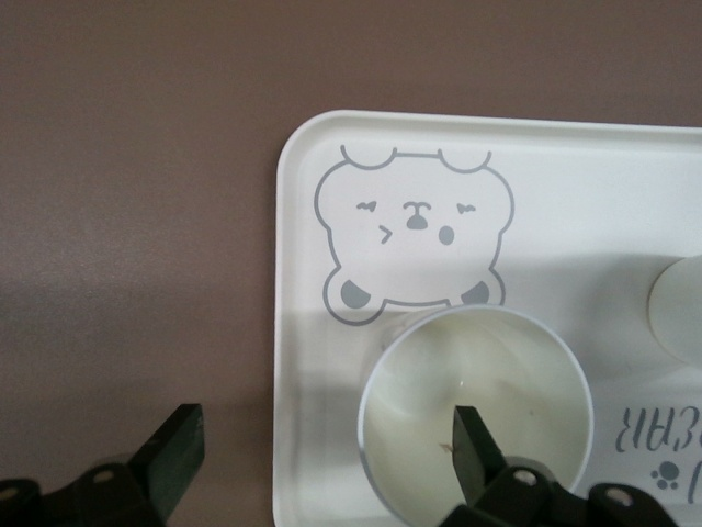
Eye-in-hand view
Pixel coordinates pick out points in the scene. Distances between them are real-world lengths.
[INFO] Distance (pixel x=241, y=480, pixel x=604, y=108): 27.2 cm
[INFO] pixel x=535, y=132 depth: 21.9 cm
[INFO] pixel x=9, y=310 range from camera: 20.1 cm
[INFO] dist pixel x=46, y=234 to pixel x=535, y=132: 24.9 cm
